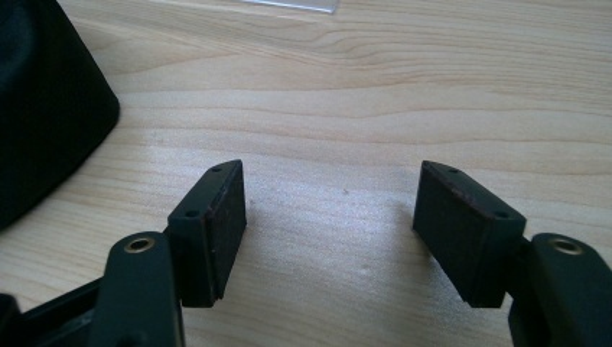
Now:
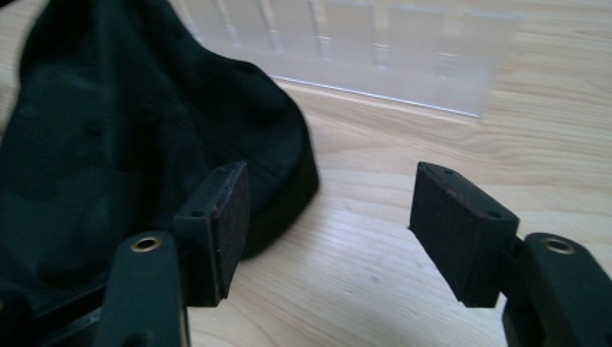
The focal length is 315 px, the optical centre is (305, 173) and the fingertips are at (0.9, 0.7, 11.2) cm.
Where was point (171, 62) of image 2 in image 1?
out of view
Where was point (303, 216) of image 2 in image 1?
[92, 160]
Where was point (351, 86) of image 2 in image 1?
out of view
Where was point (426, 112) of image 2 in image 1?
[270, 11]
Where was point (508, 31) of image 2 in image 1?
out of view
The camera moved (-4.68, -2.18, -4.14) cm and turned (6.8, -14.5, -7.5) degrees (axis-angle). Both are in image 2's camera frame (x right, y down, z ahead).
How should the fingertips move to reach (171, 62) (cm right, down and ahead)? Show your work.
Match in image 1: out of view, so can't triangulate
Depth ≈ 14.3 cm
Right of the camera = (x - centre x) · depth / focal length = (171 - 305) · 14.3 / 315 = -6.1 cm
Down from the camera = (y - centre y) · depth / focal length = (62 - 173) · 14.3 / 315 = -5.0 cm
From the fingertips = (right, down, depth) - fingertips = (-6.1, -5.0, 14.3) - (0.9, 0.7, 11.2) = (-7.0, -5.7, 3.1) cm
Would the fingertips close on that exact spot? no
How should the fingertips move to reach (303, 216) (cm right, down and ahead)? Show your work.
Match in image 1: (92, 160)
Lens distortion: small
With the camera's turn undone = (92, 160) rotated by (-6.8, 14.5, 7.5) degrees = (194, 177)
Shift in x = 194 - 303 = -109 px
Pixels from centre = 194 - 305 = -111 px
Depth = (focal length · move right - pixels from centre · move ahead) / shift = (315 · (-4.68) - (-111) · (-4.14)) / (-109) = (-1474.2 - 459.54) / (-109) = -1933.74 / (-109) = 17.7 cm
Right of the camera = (x - centre x) · depth / focal length = (303 - 305) · 17.7 / 315 = -0.1 cm
Down from the camera = (y - centre y) · depth / focal length = (216 - 173) · 17.7 / 315 = 2.4 cm
From the fingertips = (right, down, depth) - fingertips = (-0.1, 2.4, 17.7) - (0.9, 0.7, 11.2) = (-1.0, 1.7, 6.5) cm
Would the fingertips close on that exact spot? no
